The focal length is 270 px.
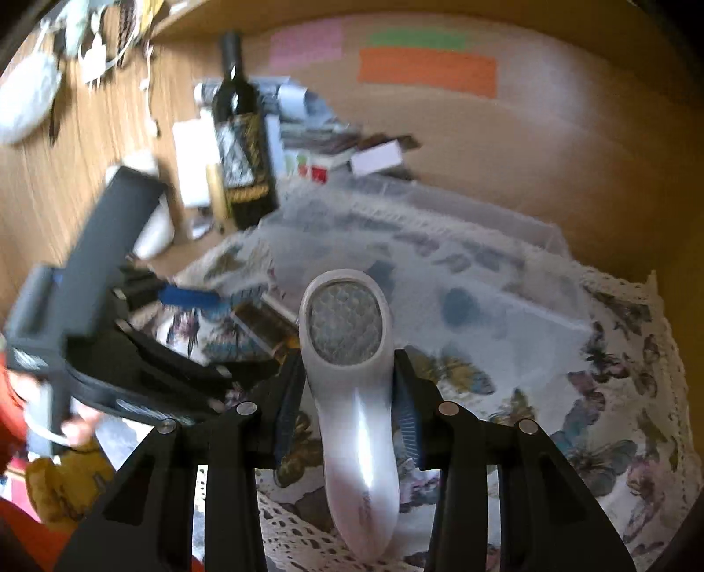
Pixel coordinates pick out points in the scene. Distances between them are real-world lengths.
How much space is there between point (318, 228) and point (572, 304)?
32.7cm

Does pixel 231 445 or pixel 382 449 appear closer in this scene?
pixel 231 445

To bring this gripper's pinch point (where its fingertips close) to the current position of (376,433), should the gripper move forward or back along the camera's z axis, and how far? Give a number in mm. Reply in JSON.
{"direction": "back", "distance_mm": 28}

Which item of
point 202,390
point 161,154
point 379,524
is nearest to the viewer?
point 379,524

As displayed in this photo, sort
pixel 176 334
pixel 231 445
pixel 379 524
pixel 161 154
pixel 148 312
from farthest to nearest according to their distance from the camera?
pixel 161 154, pixel 148 312, pixel 176 334, pixel 379 524, pixel 231 445

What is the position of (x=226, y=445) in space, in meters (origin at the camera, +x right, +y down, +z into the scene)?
(-0.032, 0.041, 0.060)

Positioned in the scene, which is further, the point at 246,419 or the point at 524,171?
the point at 524,171

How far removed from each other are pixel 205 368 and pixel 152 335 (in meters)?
0.138

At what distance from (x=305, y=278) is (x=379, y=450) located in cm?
19.2

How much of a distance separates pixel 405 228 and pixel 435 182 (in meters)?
0.112

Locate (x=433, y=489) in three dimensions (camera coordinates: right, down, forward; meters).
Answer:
(0.052, 0.116, 0.122)

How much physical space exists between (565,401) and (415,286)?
0.179 meters

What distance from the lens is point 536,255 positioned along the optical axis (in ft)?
0.975

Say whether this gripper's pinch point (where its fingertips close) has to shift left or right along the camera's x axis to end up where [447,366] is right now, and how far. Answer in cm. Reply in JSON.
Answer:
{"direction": "right", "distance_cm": 7.5}

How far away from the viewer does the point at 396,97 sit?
1.067 ft

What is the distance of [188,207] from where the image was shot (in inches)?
16.17

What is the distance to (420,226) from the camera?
1.140 feet

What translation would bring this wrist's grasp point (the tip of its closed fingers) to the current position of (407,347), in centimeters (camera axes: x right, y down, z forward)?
(4.7, 0.6, 7.2)

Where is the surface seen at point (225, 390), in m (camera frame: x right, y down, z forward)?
(-0.060, 0.049, 0.121)

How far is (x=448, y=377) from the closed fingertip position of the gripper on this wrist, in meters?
0.093

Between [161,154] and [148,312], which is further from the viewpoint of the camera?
[161,154]

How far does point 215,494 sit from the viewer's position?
44 mm

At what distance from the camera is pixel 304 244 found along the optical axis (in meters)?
0.311

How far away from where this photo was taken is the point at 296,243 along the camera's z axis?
31.2 centimetres

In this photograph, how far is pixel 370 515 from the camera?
0.281 ft

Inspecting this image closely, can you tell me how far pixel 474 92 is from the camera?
26.8cm

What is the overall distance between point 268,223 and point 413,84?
29.5 cm
